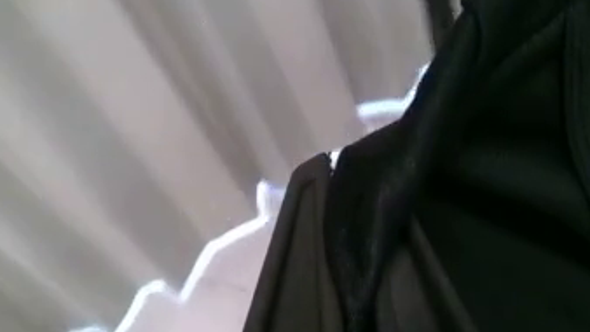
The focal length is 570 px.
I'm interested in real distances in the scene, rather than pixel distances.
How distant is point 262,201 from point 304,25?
445 mm

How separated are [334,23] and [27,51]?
25.38 inches

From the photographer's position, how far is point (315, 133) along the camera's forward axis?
4.606ft

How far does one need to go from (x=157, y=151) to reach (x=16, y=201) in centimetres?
28.7

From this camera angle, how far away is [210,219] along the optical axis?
1.344m

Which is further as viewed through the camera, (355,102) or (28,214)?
(355,102)

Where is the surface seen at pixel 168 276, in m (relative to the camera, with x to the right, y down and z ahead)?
(-0.305, 0.268, 1.345)

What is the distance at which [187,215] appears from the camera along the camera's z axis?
51.38 inches

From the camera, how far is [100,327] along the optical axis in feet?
4.313

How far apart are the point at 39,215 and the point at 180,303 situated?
0.389 m

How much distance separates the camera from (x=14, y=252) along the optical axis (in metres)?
1.111

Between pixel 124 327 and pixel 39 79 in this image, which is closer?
pixel 39 79

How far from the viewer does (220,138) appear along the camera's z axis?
4.115ft

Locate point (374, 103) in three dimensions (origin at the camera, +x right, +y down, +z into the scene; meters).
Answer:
(0.203, -0.157, 1.487)

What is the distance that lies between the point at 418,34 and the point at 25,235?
3.409 feet

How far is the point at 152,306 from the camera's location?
4.349ft

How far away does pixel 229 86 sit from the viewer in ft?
3.949

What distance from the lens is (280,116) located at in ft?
4.314

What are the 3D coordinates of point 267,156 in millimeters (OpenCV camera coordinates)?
(-67, -19, 1355)

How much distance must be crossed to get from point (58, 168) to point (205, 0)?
1.394 ft
